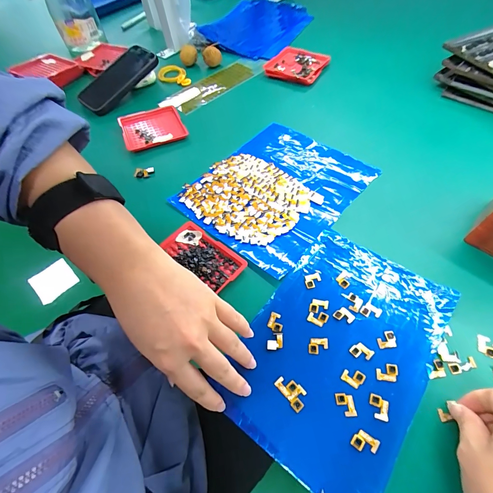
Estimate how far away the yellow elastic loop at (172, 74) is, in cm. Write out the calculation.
Opposite edges: (157, 74), (191, 81)
Actual size ≈ 6.8 cm
Apparent size = √((191 - 157)² + (81 - 74)²) = 35 px
Focal length ≈ 290 px
Depth = focal length × actual size / apparent size = 290 × 6.8 / 35 = 56.3 cm
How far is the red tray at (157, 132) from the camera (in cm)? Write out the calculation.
Opposite edges: (122, 136), (181, 120)
Actual size ≈ 10.2 cm
Apparent size = √((181 - 122)² + (136 - 120)²) = 61 px
Depth = focal length × actual size / apparent size = 290 × 10.2 / 61 = 48.5 cm
